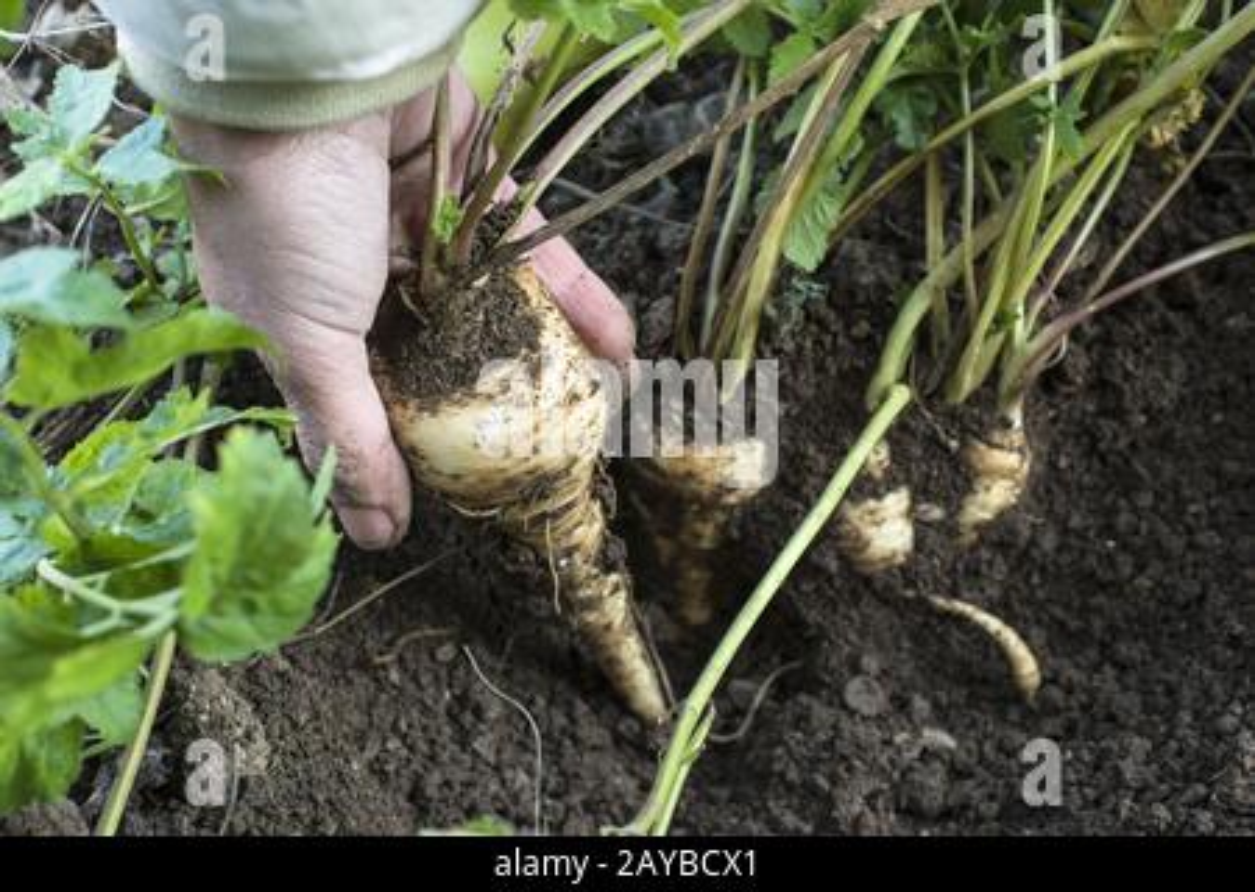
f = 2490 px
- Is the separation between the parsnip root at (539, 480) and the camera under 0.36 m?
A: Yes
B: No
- B: No
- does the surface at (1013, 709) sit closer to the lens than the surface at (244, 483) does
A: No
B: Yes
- A: No
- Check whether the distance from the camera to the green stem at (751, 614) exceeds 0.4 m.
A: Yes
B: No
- A: Yes
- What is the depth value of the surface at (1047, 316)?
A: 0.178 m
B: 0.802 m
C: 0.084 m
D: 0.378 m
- B: 0.802 m
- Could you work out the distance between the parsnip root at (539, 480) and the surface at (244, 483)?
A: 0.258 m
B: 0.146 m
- A: 0.258 m
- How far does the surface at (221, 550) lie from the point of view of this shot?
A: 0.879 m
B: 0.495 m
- B: 0.495 m
